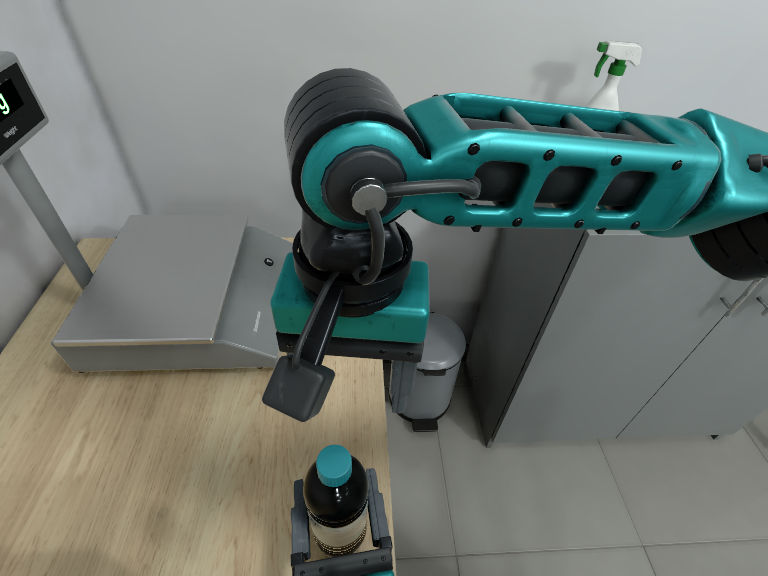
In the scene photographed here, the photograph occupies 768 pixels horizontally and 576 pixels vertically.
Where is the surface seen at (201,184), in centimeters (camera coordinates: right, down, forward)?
(-51.3, -29.1, 121.9)

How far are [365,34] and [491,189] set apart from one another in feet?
3.03

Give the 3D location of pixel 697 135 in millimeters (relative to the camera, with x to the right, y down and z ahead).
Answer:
(172, -84, 238)

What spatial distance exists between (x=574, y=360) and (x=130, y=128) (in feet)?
4.31

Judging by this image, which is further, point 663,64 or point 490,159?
point 663,64

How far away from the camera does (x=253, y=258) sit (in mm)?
816

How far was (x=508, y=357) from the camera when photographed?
134.5 cm

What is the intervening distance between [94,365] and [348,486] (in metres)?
0.51

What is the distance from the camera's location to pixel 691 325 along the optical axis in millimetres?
1107

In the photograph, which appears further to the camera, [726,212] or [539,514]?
[539,514]

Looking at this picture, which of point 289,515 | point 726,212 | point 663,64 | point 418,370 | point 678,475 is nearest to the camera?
point 726,212

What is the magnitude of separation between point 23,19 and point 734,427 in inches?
89.65

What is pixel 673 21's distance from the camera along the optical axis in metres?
0.99

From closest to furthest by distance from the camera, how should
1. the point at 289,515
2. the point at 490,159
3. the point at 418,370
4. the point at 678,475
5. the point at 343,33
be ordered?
the point at 490,159 < the point at 289,515 < the point at 343,33 < the point at 418,370 < the point at 678,475

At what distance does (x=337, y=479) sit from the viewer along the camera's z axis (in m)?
0.40

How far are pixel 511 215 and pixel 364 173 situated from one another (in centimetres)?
8.8

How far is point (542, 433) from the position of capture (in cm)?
148.9

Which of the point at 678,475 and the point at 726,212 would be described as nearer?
the point at 726,212

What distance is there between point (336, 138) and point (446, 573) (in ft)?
4.83

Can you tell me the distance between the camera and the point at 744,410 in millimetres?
1452

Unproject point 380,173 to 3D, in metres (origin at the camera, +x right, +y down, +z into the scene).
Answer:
(-0.001, -0.048, 0.183)

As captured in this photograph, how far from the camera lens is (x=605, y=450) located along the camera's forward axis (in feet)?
5.26

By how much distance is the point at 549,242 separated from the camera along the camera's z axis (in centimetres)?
105.3
